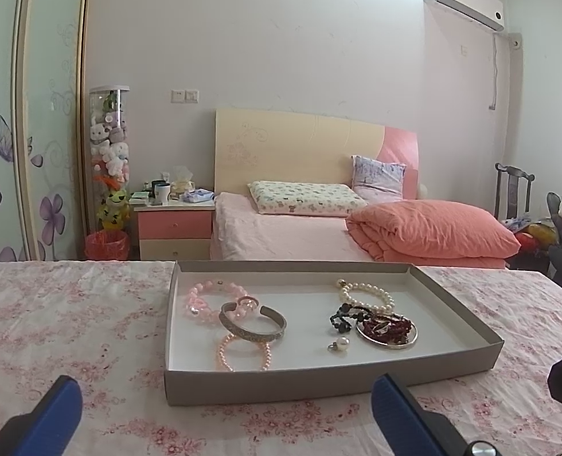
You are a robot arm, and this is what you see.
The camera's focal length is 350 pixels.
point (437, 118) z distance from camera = 257.7 cm
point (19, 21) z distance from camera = 101.2 cm
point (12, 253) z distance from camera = 116.7 cm
